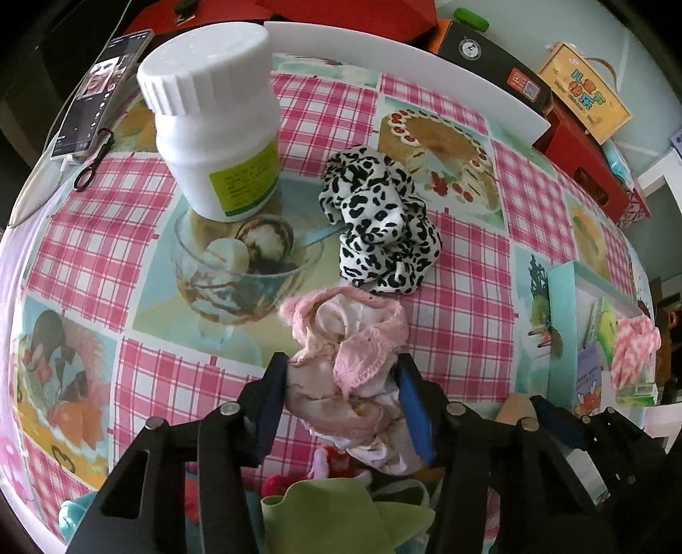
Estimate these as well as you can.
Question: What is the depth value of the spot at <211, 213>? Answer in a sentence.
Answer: I'd say 12 cm.

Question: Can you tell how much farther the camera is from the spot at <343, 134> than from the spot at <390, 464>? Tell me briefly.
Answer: By about 7 cm.

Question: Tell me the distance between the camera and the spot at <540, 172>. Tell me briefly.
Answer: Estimated at 21 cm.

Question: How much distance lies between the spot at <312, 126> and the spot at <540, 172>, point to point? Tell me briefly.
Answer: About 26 cm apart.

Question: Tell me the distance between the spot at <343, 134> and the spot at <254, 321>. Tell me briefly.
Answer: About 15 cm, straight-line.

